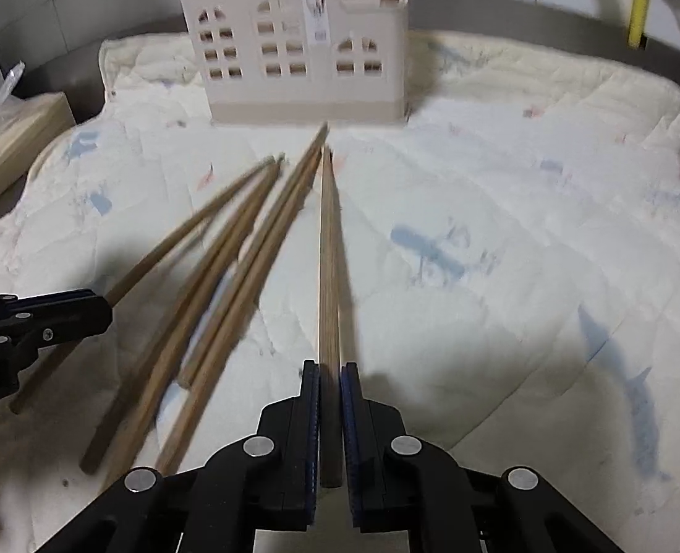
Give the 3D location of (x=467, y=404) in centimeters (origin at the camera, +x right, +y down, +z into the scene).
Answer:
(4.9, 4.9, 13.6)

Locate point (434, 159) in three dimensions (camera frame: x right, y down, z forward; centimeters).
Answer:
(6.8, -8.4, 26.0)

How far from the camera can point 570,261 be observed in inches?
7.18

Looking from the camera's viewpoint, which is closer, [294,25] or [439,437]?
[439,437]

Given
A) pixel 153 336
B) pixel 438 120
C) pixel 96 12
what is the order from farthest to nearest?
pixel 96 12, pixel 438 120, pixel 153 336

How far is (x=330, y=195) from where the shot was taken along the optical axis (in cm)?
23.1

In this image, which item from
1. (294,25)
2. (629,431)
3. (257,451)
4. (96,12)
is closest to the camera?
(257,451)

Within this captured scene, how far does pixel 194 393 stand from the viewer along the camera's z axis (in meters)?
0.14

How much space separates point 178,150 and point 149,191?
2.55 inches

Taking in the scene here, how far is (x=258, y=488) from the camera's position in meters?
0.07

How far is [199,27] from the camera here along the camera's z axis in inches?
10.42

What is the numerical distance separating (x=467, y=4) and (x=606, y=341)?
1.114 ft

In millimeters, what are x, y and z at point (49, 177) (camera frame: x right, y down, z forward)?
(-308, -106, 308)

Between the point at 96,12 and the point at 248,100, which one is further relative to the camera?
the point at 96,12

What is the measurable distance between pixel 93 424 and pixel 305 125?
10.95 inches

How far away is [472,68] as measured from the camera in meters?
0.33

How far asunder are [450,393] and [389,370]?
2.6cm

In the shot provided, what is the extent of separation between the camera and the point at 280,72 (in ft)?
0.93

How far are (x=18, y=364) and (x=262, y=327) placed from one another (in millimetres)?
107

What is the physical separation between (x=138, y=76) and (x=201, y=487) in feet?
1.65

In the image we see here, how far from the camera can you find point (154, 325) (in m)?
0.17

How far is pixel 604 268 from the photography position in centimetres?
17.6

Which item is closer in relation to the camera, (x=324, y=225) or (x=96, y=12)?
(x=324, y=225)
